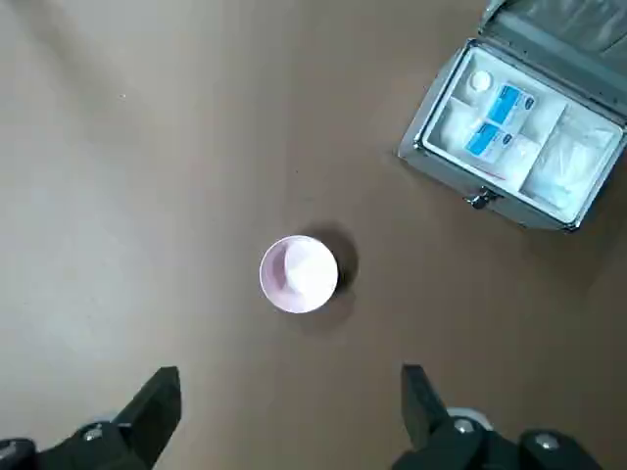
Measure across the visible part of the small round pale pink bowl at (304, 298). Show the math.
True size ≈ 12.1 cm
Edges: (260, 274), (337, 274)
Size in the image = 337 − 260 = 77 px
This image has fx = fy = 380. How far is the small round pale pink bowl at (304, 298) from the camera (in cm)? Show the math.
Depth = focal length × true size ÷ size in the image = 380 × 12.1 ÷ 77 = 59.7 cm
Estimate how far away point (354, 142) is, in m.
0.601
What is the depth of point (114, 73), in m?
0.594
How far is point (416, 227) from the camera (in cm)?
61.2
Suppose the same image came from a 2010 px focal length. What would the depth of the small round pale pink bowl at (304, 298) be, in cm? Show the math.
Depth = focal length × true size ÷ size in the image = 2010 × 12.1 ÷ 77 = 315.9 cm
